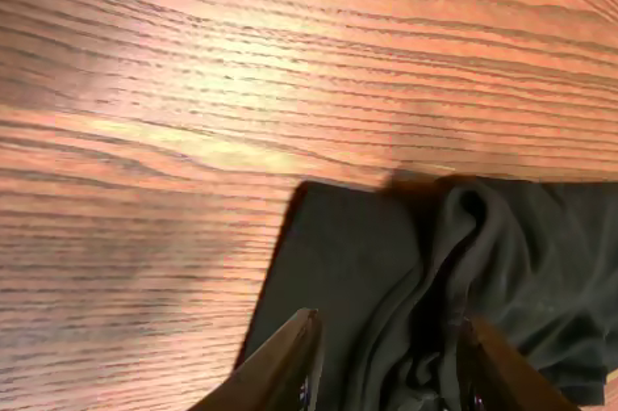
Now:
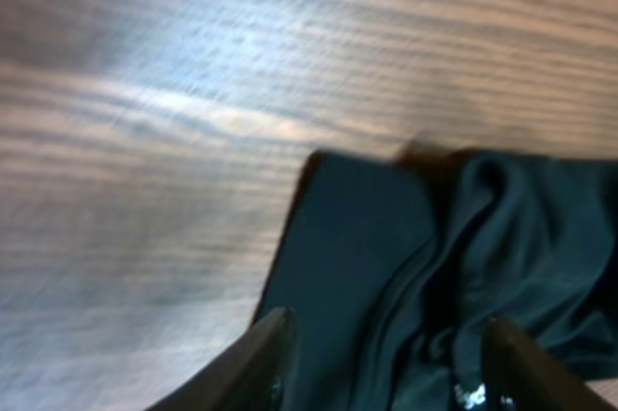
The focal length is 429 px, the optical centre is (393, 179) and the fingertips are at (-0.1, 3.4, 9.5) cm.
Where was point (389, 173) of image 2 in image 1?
[375, 202]
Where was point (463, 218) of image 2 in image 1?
[447, 245]
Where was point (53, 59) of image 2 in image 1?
[44, 102]
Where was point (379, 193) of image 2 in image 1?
[364, 222]
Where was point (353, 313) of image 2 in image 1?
[340, 340]
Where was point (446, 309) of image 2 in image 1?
[432, 335]
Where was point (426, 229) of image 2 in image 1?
[411, 256]
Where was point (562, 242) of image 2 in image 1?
[543, 266]
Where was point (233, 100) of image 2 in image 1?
[221, 135]
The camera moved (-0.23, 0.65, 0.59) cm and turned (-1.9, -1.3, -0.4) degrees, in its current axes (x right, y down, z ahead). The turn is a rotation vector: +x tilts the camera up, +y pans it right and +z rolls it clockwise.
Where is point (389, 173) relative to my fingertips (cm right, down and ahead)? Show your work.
Same point in image 1: (375, 202)
Lens distortion: small
Without the rotation = (375, 202) rotated by (1.9, 1.3, 0.4) degrees = (385, 188)
Shift in y = 188 − 173 = 15 px
Pixels from centre = 188 − 179 = 9 px
Depth = (focal length × move down − pixels from centre × move ahead) / shift = (429 × 0.65 − 9 × 0.59) / 15 = (278.85 − 5.31) / 15 = 273.54 / 15 = 18.2 cm
Right of the camera = (x − centre x) × depth / focal length = (389 − 393) × 18.2 / 429 = -0.2 cm
Down from the camera = (y − centre y) × depth / focal length = (173 − 179) × 18.2 / 429 = -0.3 cm
From the fingertips = (right, down, depth) − fingertips = (-0.2, -0.3, 18.2) − (-0.1, 3.4, 9.5) = (-0.1, -3.7, 8.7) cm
Is that point where the fingertips would close? no
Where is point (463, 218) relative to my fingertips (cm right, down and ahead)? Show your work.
Same point in image 1: (447, 245)
Lens distortion: small
Without the rotation = (447, 245) rotated by (1.9, 1.3, 0.4) degrees = (456, 231)
Shift in y = 231 − 218 = 13 px
Pixels from centre = 231 − 179 = 52 px
Depth = (focal length × move down − pixels from centre × move ahead) / shift = (429 × 0.65 − 52 × 0.59) / 13 = (278.85 − 30.68) / 13 = 248.17 / 13 = 19.1 cm
Right of the camera = (x − centre x) × depth / focal length = (463 − 393) × 19.1 / 429 = 3.1 cm
Down from the camera = (y − centre y) × depth / focal length = (218 − 179) × 19.1 / 429 = 1.7 cm
From the fingertips = (right, down, depth) − fingertips = (3.1, 1.7, 19.1) − (-0.1, 3.4, 9.5) = (3.2, -1.7, 9.6) cm
Is that point where the fingertips would close? no
